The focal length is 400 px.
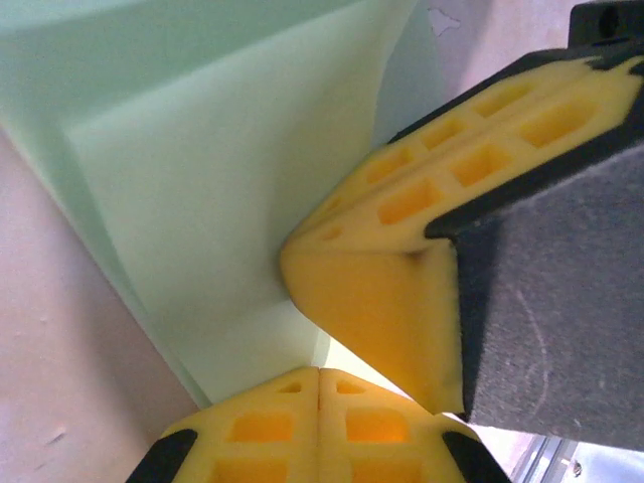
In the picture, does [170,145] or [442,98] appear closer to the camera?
[170,145]

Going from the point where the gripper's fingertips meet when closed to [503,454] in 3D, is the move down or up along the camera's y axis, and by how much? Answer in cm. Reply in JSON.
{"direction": "down", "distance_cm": 6.7}

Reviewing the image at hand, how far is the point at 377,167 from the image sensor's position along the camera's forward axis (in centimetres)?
8.4

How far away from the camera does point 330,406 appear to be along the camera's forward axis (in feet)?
0.239

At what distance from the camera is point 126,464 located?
6.8 cm

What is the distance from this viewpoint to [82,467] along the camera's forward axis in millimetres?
63

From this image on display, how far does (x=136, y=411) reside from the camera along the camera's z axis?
0.068 metres

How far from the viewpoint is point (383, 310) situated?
6.0cm

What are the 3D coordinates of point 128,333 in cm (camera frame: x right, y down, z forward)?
(-3.1, 1.5, 6.5)

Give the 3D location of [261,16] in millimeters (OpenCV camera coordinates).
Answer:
(-10, -42, 72)

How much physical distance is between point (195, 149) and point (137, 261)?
2.1 centimetres

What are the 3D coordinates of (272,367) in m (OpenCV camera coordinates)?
(-0.009, 0.027, 0.086)

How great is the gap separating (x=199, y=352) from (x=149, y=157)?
3.6cm

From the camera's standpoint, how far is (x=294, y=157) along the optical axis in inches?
3.22

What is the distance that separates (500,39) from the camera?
0.129m

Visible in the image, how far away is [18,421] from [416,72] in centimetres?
11.0

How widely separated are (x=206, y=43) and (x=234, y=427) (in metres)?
0.066

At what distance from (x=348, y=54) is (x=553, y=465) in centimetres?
28.5

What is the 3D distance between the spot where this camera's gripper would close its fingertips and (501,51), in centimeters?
12.2

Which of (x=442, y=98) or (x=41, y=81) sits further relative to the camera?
(x=442, y=98)

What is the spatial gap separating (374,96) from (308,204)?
3.2cm

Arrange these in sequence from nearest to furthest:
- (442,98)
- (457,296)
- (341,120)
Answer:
1. (457,296)
2. (341,120)
3. (442,98)

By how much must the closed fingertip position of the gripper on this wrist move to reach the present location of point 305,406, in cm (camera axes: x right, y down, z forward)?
(-0.3, -0.5, -2.1)

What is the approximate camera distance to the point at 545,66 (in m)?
0.072

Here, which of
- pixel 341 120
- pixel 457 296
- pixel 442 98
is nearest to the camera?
pixel 457 296

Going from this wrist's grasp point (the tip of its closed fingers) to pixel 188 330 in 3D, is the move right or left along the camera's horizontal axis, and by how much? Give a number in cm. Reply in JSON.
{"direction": "left", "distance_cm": 2.4}

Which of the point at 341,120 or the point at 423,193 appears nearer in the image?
the point at 423,193
